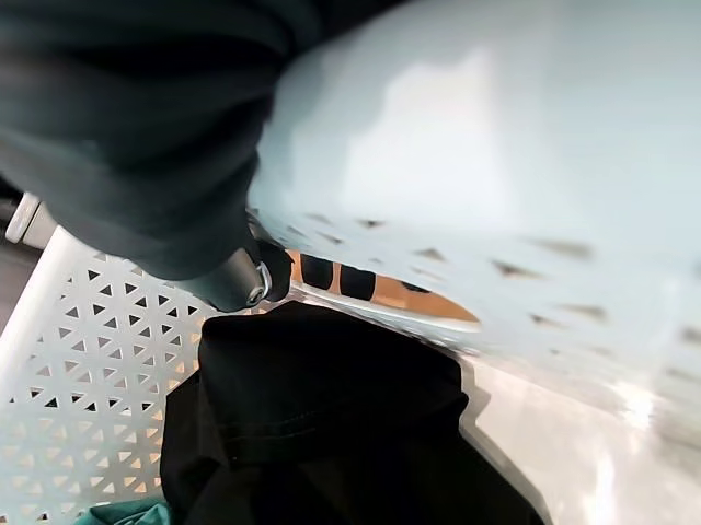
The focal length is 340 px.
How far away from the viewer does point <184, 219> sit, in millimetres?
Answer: 65 millimetres
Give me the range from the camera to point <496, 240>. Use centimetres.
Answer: 4.9 centimetres
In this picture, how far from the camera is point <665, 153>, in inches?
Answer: 1.4 inches
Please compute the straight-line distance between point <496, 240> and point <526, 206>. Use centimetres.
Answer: 0.7 centimetres
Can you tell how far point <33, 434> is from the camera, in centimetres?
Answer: 16.9 centimetres
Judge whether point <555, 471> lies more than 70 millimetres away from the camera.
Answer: yes
